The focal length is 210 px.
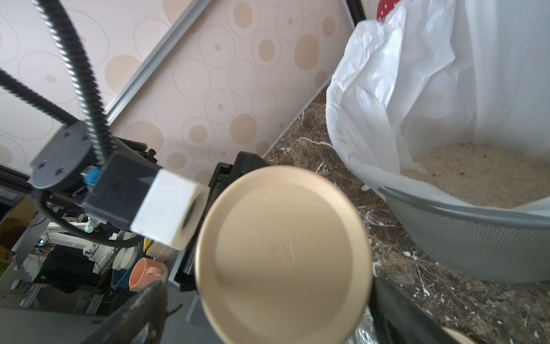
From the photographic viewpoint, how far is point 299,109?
2.703ft

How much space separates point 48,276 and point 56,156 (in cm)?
232.4

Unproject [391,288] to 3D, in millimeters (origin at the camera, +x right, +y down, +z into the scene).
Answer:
(47, 44, 86)

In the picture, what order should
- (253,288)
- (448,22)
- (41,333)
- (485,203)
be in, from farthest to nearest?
(41,333), (485,203), (448,22), (253,288)

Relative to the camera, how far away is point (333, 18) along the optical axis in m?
0.731

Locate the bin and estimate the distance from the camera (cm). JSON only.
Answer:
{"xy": [453, 212], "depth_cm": 12.7}

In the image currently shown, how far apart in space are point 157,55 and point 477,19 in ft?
1.998

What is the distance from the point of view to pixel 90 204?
8.8cm

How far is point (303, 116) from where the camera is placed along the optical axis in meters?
0.730

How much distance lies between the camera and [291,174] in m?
0.098

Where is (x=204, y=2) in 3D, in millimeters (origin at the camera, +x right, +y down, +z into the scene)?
(-181, -401, 519)

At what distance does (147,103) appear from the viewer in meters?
0.571

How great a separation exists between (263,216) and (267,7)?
70.8cm

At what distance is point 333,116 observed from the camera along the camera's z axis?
0.750 ft

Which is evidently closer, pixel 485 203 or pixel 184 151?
pixel 485 203

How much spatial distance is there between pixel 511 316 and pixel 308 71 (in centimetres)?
74.0

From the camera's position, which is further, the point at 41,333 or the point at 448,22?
the point at 41,333

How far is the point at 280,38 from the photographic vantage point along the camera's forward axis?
0.673 m
